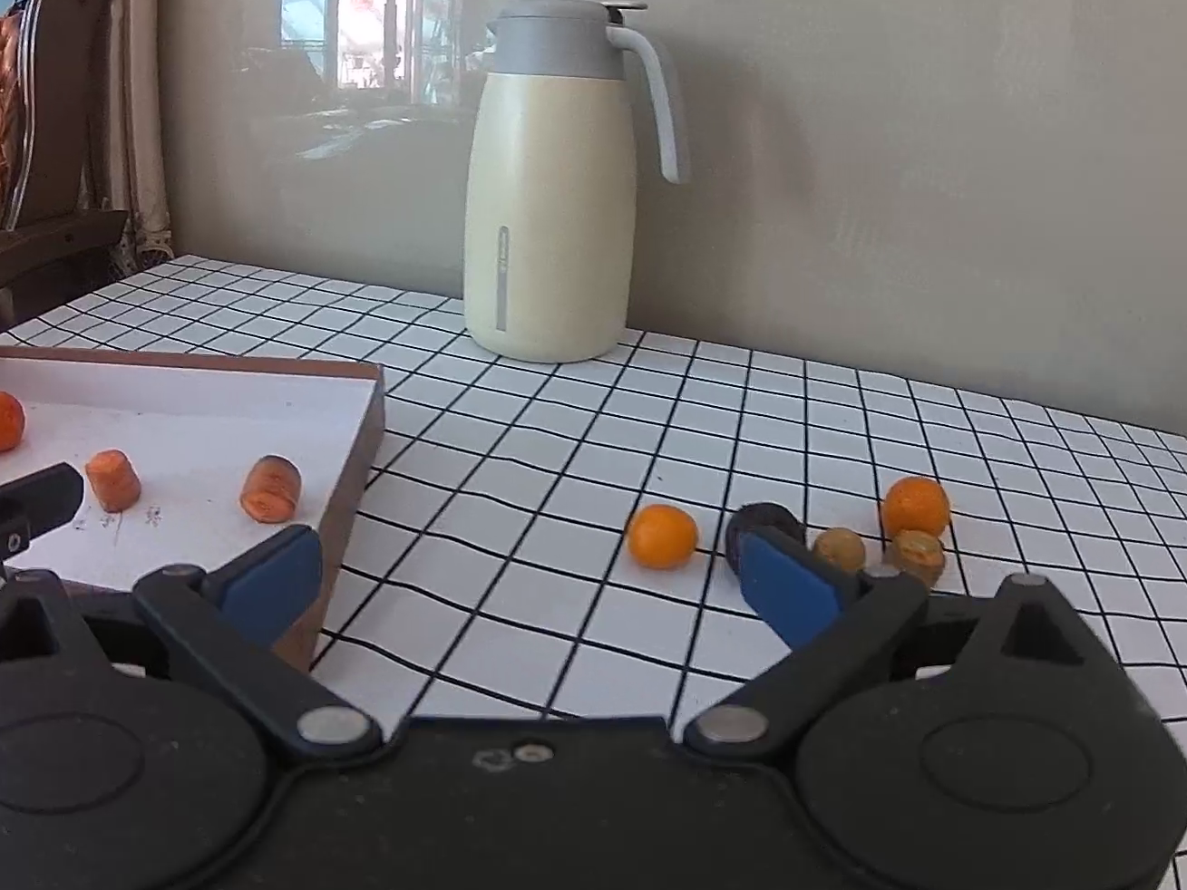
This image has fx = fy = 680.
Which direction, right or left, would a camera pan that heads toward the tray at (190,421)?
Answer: Left
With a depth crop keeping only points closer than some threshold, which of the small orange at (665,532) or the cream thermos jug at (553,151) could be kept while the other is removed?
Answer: The small orange
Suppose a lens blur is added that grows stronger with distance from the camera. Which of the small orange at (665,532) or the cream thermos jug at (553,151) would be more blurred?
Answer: The cream thermos jug
